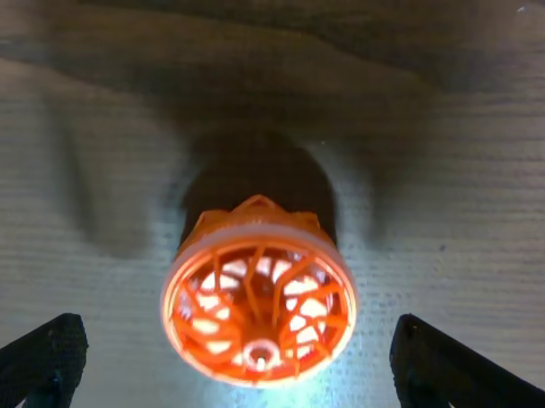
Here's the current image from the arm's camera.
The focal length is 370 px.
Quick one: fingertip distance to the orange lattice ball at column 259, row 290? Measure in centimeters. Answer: 1.7 cm
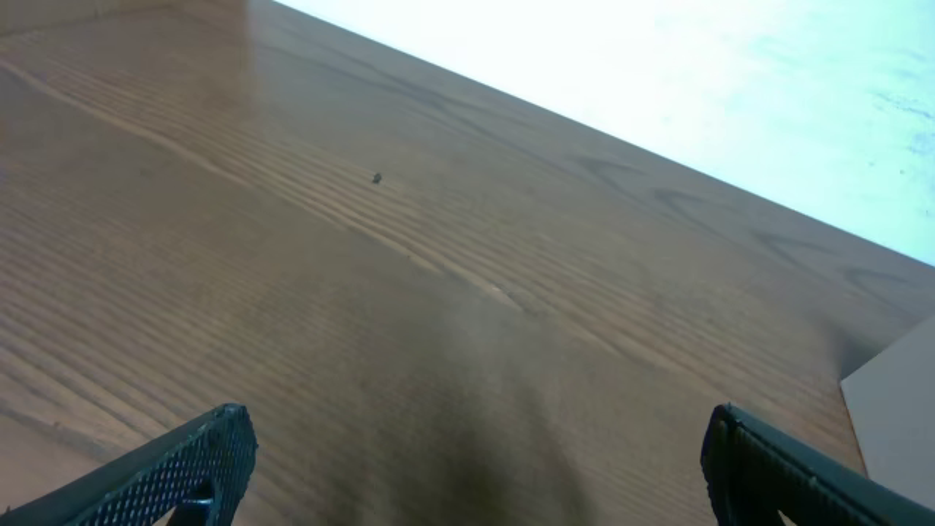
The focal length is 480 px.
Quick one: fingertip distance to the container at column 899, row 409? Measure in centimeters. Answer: 34.2 cm
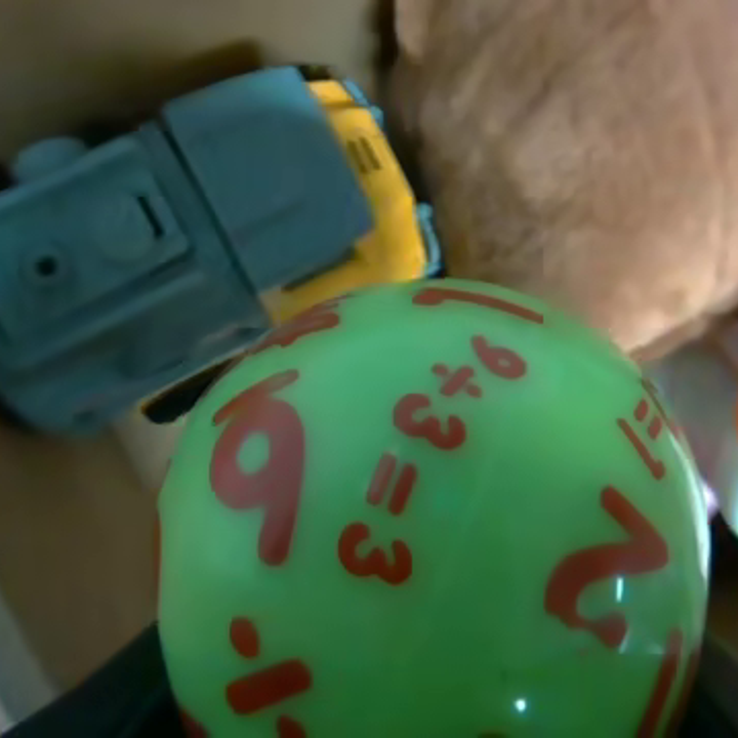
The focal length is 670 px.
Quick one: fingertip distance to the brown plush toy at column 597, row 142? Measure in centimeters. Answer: 8.6 cm
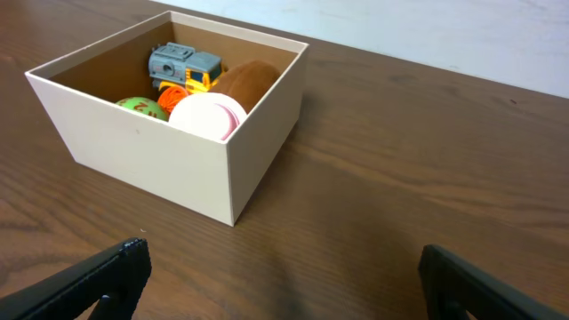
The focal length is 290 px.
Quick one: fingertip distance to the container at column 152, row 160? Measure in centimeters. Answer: 18.2 cm
